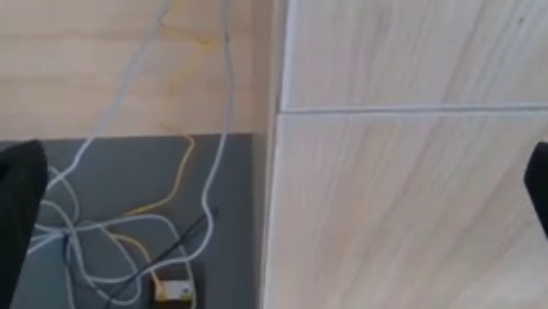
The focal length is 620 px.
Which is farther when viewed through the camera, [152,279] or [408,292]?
[152,279]

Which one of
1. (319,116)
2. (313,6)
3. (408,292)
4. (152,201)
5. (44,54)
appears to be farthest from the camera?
(152,201)

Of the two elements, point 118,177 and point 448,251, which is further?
point 118,177

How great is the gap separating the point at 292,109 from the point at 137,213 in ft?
2.531

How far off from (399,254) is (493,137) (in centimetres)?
19.5

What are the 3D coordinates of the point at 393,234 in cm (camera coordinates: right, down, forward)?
(10.0, 6.7, 53.1)

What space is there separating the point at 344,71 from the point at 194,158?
824 mm

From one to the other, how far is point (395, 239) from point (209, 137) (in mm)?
670

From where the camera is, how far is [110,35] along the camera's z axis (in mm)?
944

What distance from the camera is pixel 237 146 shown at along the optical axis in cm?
116.8

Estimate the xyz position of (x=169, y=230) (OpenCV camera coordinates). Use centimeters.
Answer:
(-18.0, 13.1, 108.1)

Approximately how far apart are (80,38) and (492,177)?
694mm

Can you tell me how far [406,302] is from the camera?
70.2 centimetres

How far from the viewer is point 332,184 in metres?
0.452

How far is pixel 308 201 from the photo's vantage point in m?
0.475

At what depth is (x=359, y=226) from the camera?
517 millimetres

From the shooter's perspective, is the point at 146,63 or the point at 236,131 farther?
the point at 236,131

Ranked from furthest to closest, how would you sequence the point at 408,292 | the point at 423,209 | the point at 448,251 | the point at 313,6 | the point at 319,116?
1. the point at 408,292
2. the point at 448,251
3. the point at 423,209
4. the point at 319,116
5. the point at 313,6

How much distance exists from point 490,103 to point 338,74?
95mm

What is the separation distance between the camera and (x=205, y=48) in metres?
0.975

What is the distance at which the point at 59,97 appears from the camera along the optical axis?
1.060 meters

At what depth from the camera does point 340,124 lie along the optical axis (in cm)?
38.7

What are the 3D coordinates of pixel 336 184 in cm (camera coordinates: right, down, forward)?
(4.4, 2.2, 45.2)
